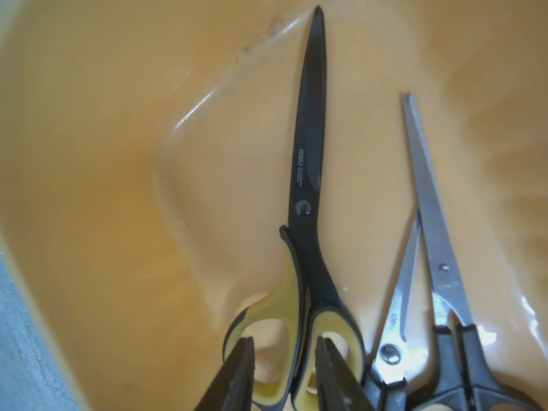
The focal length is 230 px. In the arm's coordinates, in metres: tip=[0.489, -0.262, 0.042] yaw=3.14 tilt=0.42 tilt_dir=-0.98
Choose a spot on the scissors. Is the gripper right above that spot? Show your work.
Scissors: at (327, 317)
Going straight down, the gripper lands at: (290, 336)
Gap right in the image ≈ 0.015 m
Gap up in the image ≈ 0.008 m
Image right, in the arm's axes = (cos(yaw), sin(yaw)) = (cos(3.14), sin(3.14)) = (-1.000, 0.002)
Image up, in the arm's axes = (-sin(yaw), cos(yaw)) = (-0.002, -1.000)
Move = gap right * image right + gap up * image up = 0.015 * (-1.000, 0.002) + 0.008 * (-0.002, -1.000) = (-0.015, -0.008) m
Target = tip + move = (0.489, -0.262) + (-0.015, -0.008) = (0.474, -0.270) m
Length of the move = sqrt((-0.015)^2 + (-0.008)^2) = 0.017 m
Lined up (within 0.02 m)? 0.017 < 0.02, so yes
